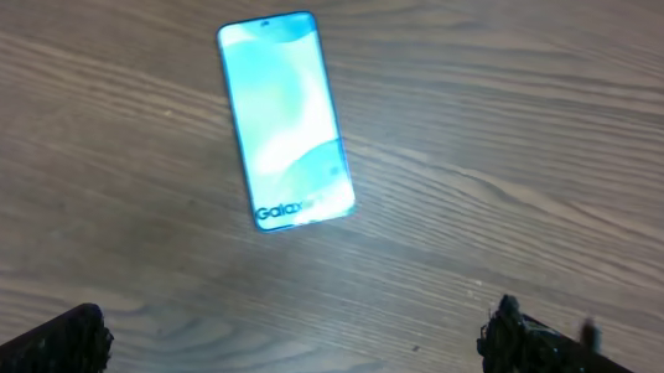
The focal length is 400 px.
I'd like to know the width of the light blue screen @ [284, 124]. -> 7.5 centimeters
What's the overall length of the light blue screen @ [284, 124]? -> 15.6 centimeters
